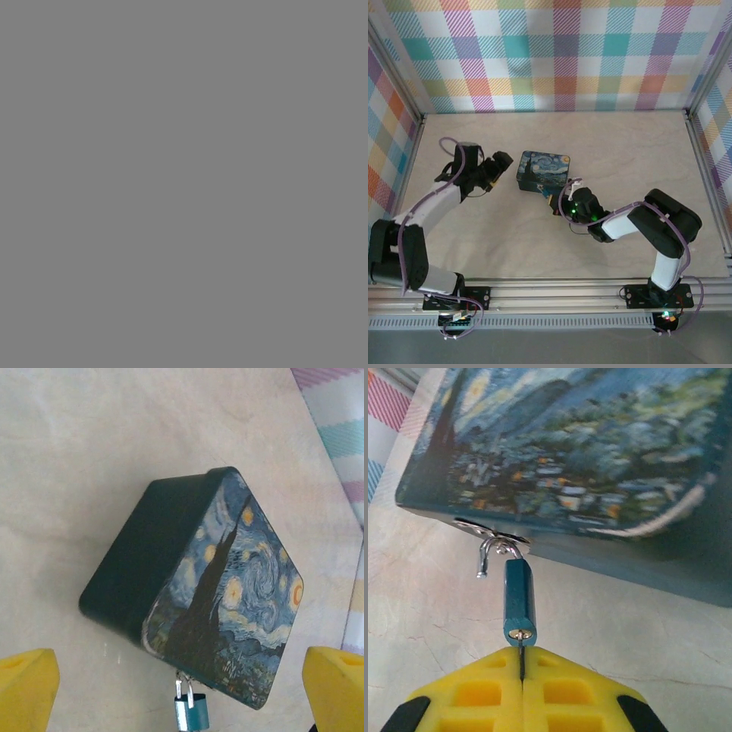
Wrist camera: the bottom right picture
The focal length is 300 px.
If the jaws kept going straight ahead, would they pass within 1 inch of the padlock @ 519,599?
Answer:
yes
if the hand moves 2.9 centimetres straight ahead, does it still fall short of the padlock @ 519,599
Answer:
no
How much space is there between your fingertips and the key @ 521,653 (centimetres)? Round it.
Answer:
approximately 1 centimetre
